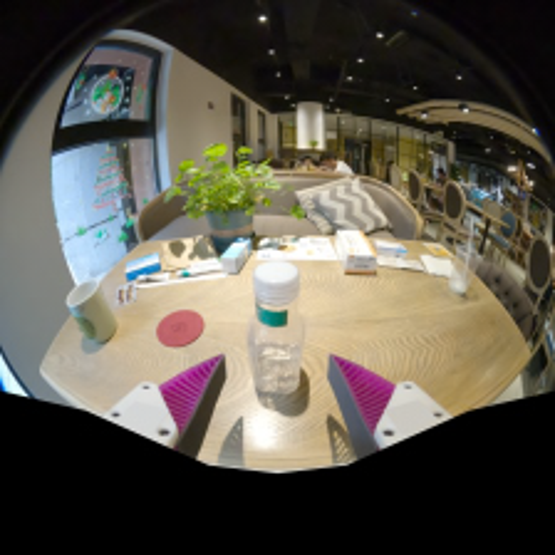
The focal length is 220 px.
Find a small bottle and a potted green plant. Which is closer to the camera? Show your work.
Small bottle: at (276, 333), depth ≈ 19.7 cm
Potted green plant: at (229, 196), depth ≈ 49.0 cm
Compare the depths: 19.7 < 49.0
Closer: small bottle
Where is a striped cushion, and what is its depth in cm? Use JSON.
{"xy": [348, 206], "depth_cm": 123.2}
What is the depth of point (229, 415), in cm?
21.6
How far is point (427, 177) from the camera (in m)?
4.825
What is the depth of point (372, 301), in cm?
39.6
